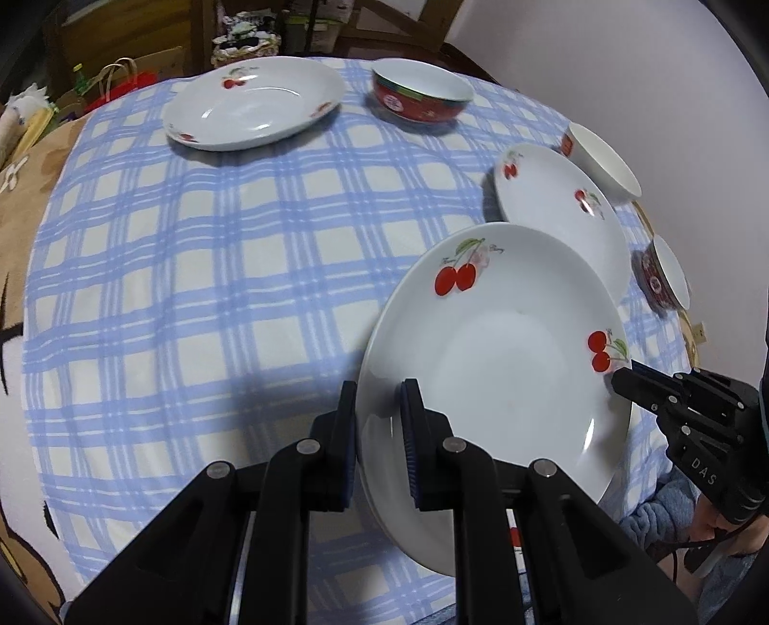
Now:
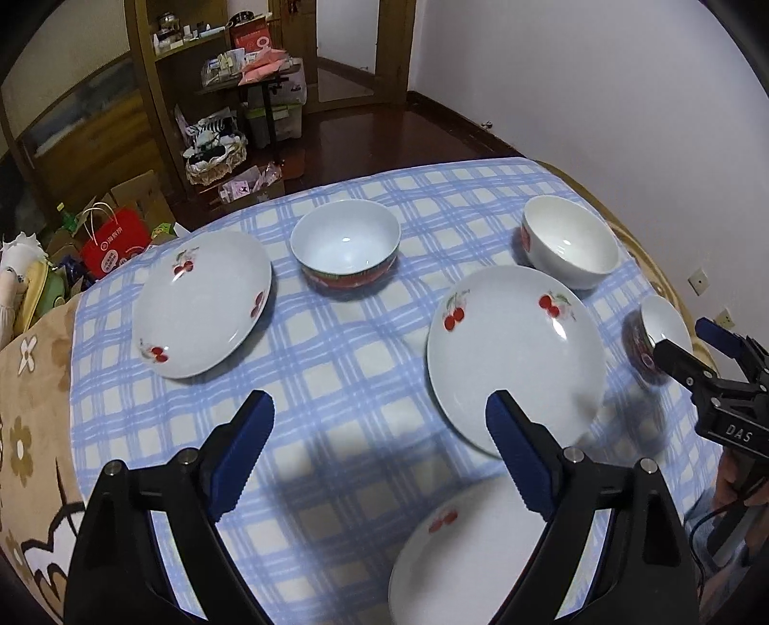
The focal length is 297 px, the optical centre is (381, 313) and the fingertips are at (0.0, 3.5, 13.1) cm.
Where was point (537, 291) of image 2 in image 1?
[574, 184]
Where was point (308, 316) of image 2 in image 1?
[373, 128]
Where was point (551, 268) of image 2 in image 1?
[588, 171]
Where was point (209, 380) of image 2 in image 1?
[246, 162]
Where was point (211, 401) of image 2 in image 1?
[244, 179]
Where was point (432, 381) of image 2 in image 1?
[498, 202]
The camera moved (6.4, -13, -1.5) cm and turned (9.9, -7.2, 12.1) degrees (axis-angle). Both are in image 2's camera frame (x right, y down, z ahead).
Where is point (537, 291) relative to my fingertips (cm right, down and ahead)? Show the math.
Same point in image 1: (574, 184)
Lens distortion: too large to triangulate
Depth: about 28.3 cm
Right of the camera: about 16.6 cm
Down from the camera: about -2.4 cm
From the fingertips = (right, down, depth) - fingertips = (16.6, -2.4, 28.3) - (0.0, 3.5, 13.1) = (16.6, -5.9, 15.2) cm
Between the fingers? no
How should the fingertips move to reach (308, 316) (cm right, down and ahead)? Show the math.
Same point in image 1: (373, 128)
Lens distortion: too large to triangulate
Depth: about 28.3 cm
Right of the camera = (x - centre x) * depth / focal length = (308 - 381) * 28.3 / 297 = -7.0 cm
Down from the camera = (y - centre y) * depth / focal length = (316 - 313) * 28.3 / 297 = 0.3 cm
From the fingertips = (right, down, depth) - fingertips = (-7.0, 0.3, 28.3) - (0.0, 3.5, 13.1) = (-7.0, -3.2, 15.2) cm
Between the fingers? no
